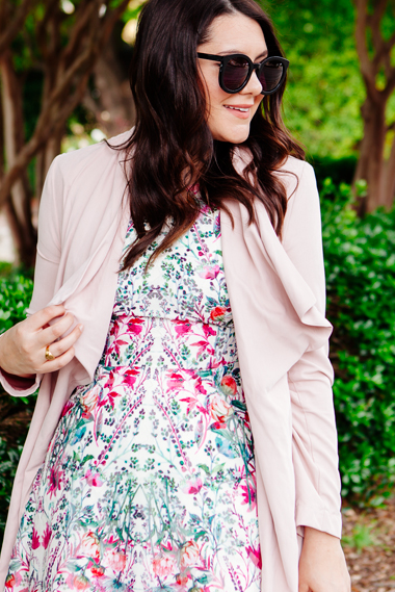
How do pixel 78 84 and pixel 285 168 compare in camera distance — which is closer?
pixel 285 168

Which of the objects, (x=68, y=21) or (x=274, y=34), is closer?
(x=274, y=34)

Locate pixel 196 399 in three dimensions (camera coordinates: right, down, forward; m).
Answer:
(0.00, 0.22, 1.85)

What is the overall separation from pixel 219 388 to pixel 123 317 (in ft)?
0.86

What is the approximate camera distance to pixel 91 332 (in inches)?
72.6

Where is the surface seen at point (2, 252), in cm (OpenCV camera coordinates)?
(-326, -73, 1460)

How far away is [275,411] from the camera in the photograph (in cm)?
180

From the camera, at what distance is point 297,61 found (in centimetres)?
1526

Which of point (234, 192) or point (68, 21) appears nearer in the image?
point (234, 192)

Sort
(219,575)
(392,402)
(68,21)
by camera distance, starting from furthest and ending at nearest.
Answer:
(68,21), (392,402), (219,575)

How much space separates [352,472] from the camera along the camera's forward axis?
4.42m

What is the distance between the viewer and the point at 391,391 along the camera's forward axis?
4470 mm

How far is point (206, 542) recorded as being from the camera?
177 centimetres

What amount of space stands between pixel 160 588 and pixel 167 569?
0.15ft

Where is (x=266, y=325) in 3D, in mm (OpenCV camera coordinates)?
(146, 62, 1842)

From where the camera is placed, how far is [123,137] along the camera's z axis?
6.79ft

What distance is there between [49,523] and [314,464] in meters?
0.60

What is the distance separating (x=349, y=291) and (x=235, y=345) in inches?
99.0

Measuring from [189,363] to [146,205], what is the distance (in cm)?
36

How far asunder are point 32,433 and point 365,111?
7.35 meters

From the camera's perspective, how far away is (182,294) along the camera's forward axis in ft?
6.10

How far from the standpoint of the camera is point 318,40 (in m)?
12.2

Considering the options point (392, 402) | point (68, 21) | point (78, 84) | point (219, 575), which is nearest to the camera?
point (219, 575)
